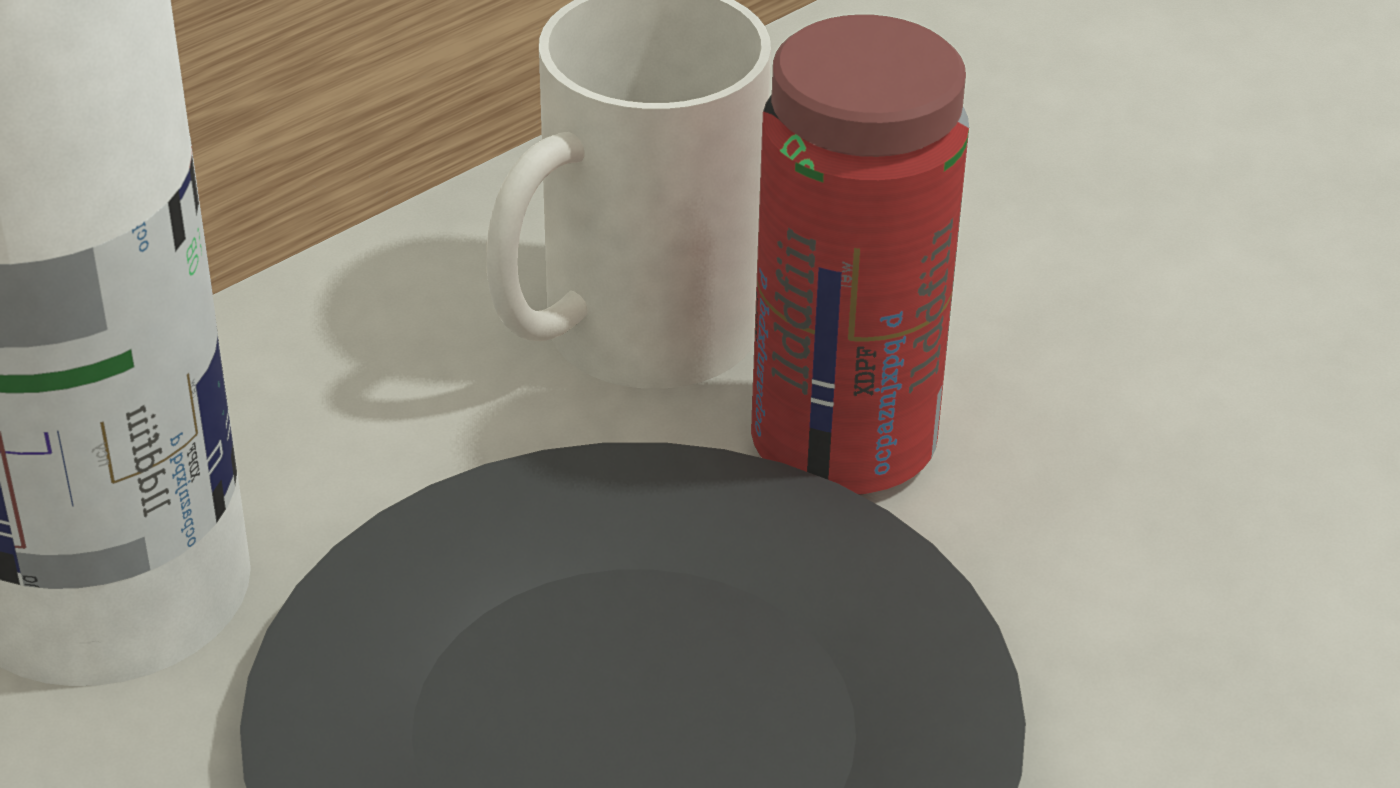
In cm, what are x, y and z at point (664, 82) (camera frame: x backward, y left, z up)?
(-84.4, 1.2, 10.5)

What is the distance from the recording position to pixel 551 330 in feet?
2.68

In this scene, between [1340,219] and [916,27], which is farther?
[1340,219]

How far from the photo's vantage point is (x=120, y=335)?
0.66m

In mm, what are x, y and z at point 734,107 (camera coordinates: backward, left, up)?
(-778, -11, 89)

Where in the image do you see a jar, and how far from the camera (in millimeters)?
[857,248], 730 millimeters

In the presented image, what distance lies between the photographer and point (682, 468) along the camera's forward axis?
0.79 metres

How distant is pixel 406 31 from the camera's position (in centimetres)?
218.8

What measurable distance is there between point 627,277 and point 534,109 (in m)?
1.31

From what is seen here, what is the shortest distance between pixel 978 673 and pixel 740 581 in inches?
3.23

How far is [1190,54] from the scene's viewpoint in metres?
1.00

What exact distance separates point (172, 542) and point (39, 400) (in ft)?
0.23

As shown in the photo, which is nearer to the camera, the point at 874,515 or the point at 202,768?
the point at 202,768

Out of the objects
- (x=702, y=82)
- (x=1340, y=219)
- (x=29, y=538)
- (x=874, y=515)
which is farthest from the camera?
(x=1340, y=219)

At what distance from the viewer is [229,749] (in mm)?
716

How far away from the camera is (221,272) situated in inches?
75.75

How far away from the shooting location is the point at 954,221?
29.29 inches

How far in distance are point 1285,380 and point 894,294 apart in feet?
0.58
